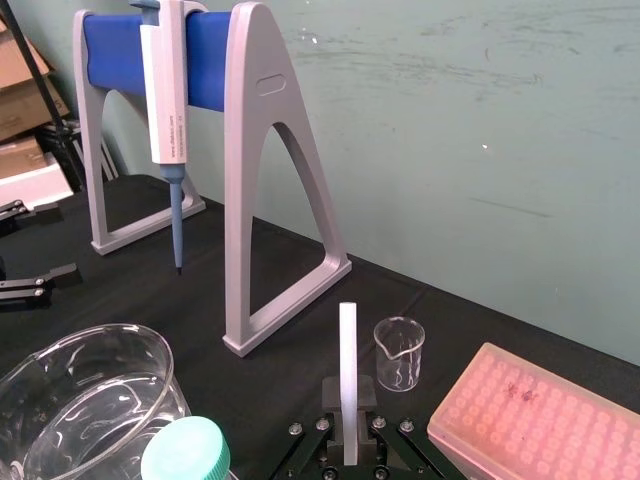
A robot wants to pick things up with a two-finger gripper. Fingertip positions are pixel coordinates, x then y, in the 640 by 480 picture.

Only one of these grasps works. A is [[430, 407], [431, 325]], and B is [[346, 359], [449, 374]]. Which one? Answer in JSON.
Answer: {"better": "B", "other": "slips"}

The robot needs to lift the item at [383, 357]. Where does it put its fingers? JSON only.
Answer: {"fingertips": [[361, 356], [435, 364]]}

